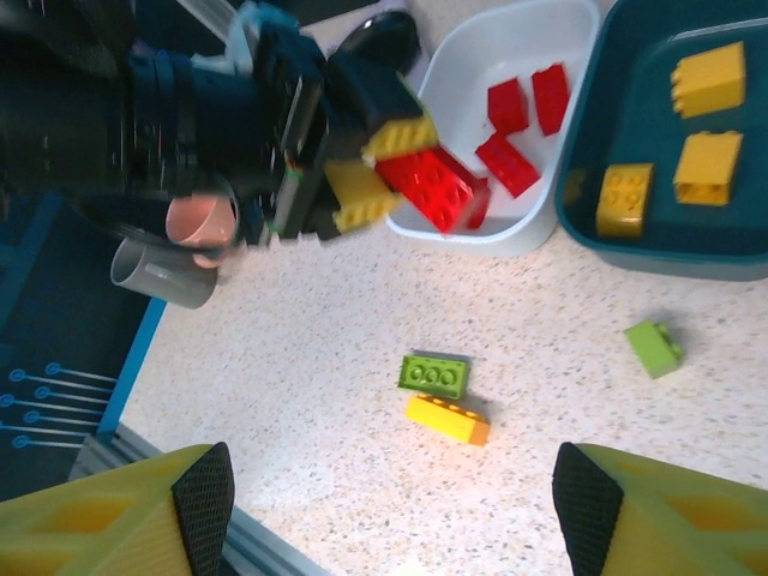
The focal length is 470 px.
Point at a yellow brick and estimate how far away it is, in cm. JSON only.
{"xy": [625, 191], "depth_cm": 36.5}
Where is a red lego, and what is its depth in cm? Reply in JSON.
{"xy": [508, 165], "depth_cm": 43.6}
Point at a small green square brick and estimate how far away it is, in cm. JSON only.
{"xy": [436, 377], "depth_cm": 41.7}
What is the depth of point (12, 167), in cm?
16.2
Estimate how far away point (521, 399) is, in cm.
38.0
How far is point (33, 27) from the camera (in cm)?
14.3
